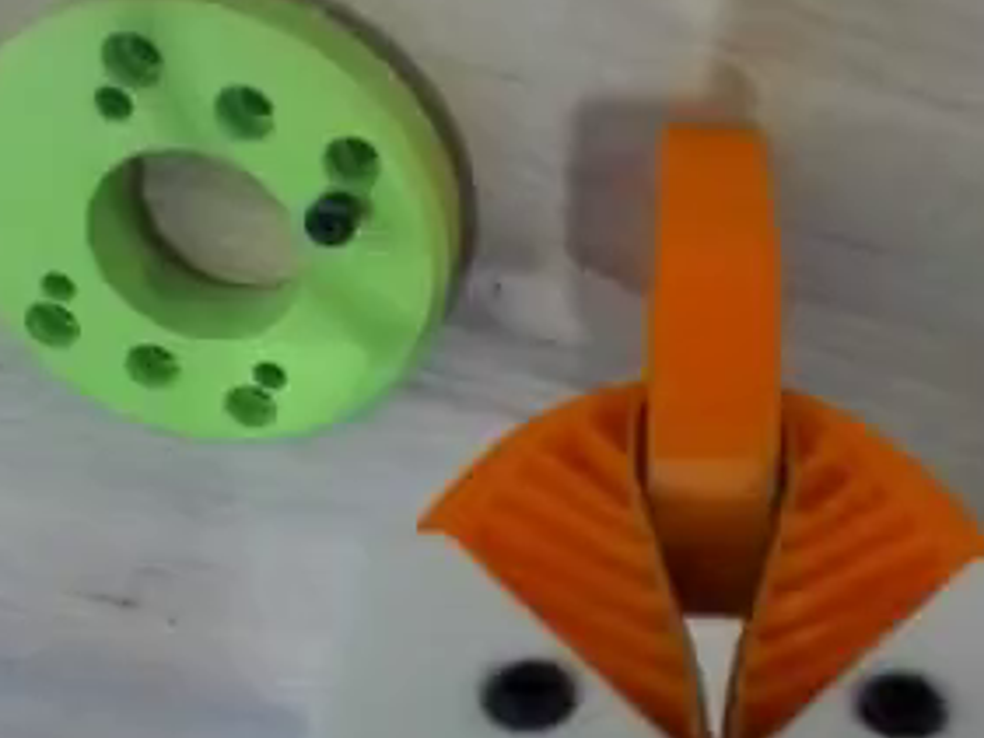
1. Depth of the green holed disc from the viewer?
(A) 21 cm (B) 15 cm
(A) 21 cm
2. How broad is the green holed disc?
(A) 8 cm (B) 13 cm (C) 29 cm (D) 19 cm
(A) 8 cm
